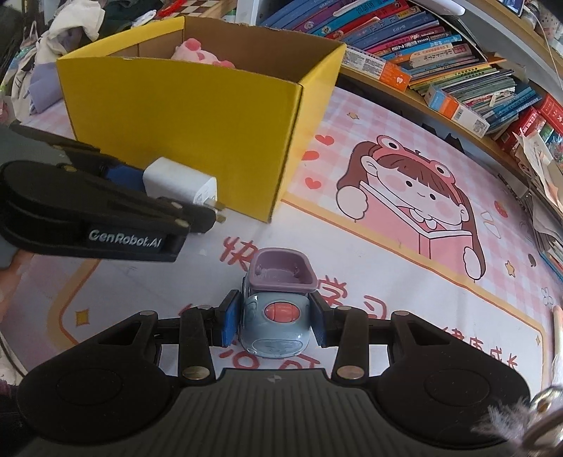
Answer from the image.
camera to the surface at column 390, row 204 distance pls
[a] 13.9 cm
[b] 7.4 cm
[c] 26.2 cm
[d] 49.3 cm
[c]
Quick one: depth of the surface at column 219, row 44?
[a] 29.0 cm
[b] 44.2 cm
[a]
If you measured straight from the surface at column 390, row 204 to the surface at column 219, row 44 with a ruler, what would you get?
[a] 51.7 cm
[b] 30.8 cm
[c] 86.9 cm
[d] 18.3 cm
[b]
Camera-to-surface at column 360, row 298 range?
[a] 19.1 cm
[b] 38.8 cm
[a]
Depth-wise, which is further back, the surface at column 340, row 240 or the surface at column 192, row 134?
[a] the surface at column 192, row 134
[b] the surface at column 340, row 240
[b]
